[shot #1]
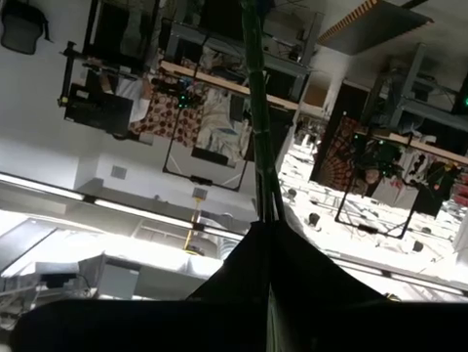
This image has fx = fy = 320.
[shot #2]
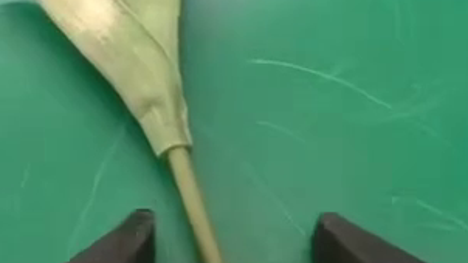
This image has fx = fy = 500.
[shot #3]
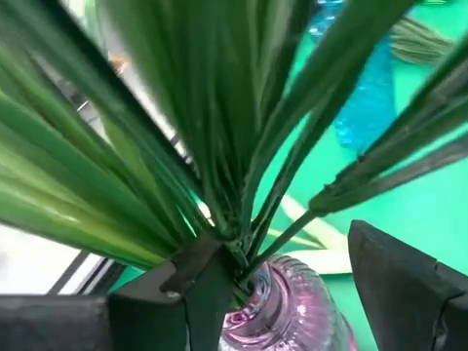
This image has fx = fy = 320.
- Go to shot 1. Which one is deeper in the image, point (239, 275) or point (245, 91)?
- point (245, 91)
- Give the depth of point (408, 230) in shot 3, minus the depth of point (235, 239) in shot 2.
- 0.11 m
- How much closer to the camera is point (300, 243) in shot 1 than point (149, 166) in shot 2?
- 0.03 m
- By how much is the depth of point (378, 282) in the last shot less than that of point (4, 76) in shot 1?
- 3.70 m
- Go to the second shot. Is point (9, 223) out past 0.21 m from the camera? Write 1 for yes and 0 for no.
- 0
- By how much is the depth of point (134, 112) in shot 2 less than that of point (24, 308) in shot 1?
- 2.38 m
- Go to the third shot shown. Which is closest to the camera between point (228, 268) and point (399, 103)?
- point (228, 268)
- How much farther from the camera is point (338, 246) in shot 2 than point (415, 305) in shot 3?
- 0.03 m
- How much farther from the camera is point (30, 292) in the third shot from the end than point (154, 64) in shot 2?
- 2.48 m
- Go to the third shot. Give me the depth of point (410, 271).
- about 0.06 m
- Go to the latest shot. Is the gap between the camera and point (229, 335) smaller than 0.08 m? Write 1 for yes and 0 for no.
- 0
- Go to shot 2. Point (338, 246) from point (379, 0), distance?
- about 0.09 m
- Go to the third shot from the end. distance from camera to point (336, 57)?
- about 3.66 m
